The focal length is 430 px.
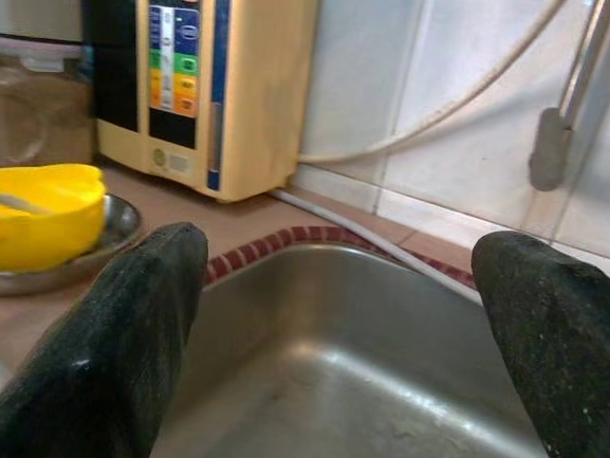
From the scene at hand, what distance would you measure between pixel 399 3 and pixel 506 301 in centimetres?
44.4

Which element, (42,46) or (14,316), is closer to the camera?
(14,316)

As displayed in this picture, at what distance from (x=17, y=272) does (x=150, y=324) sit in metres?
0.247

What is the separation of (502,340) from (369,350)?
381mm

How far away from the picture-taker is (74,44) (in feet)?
1.513

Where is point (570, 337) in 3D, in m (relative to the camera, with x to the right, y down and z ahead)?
(0.042, 0.017, 0.068)

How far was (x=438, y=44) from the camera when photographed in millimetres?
435

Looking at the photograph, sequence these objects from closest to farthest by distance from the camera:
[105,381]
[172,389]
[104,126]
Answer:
[105,381] → [172,389] → [104,126]

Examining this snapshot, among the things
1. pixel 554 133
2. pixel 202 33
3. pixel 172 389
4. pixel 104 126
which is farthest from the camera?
pixel 104 126

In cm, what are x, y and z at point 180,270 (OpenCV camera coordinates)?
(-2.4, 0.8, 8.1)

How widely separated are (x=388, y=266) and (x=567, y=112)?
0.207 meters

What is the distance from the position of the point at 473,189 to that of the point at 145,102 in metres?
0.358

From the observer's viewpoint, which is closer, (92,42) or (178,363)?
(178,363)

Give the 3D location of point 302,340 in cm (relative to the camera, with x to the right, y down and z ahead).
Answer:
(-0.3, 12.0, 46.4)

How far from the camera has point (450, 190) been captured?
1.517 ft

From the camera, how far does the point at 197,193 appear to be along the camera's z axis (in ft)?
1.597

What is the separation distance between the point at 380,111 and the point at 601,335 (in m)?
0.447

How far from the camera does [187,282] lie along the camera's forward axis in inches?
3.38

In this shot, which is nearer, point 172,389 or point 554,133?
point 172,389

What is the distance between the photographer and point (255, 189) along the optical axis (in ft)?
1.480

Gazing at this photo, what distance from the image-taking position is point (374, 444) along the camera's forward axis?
39.9 centimetres

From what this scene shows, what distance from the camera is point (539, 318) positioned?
0.251 ft

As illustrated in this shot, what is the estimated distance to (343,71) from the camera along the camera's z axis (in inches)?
19.44
